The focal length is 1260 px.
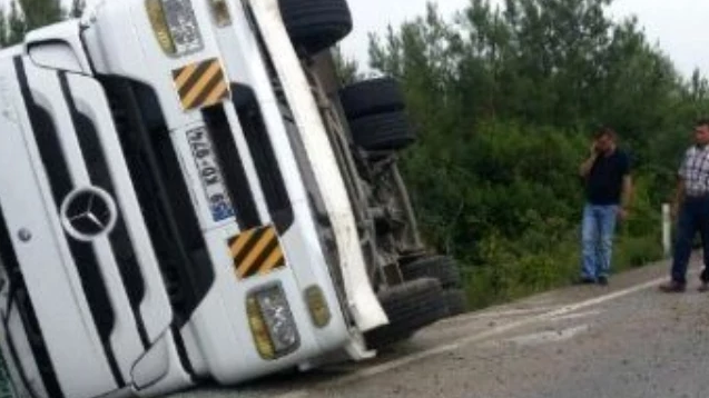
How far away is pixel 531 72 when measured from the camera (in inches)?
984

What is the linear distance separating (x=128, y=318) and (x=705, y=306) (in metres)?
5.47

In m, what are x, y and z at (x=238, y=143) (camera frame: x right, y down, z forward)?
(-0.58, -0.28, 6.46)

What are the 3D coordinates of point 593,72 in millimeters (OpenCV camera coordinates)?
(4763, -2519, 25085)

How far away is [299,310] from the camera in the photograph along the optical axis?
6322 millimetres

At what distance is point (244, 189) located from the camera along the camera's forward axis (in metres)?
6.44

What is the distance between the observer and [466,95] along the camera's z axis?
24.2 m

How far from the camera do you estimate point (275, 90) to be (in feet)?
22.4

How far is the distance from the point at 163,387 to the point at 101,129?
1.32 m

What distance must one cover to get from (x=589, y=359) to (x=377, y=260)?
1534mm

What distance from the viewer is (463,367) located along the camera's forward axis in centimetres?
756

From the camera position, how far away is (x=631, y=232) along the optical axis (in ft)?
64.2

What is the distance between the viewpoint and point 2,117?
638 centimetres

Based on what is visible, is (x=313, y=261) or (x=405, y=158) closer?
(x=313, y=261)

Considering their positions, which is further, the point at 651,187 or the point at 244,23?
the point at 651,187

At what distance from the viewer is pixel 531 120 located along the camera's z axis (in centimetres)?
2366

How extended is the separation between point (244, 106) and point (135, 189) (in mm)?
692

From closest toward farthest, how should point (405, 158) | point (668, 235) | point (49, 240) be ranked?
point (49, 240) → point (668, 235) → point (405, 158)

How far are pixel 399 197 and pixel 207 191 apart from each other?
2276 millimetres

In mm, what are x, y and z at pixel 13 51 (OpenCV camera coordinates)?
(-1719, -742, 6591)

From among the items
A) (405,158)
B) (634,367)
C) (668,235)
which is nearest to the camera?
(634,367)

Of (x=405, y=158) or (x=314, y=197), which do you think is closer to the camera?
(x=314, y=197)

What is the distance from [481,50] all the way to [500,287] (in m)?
12.1
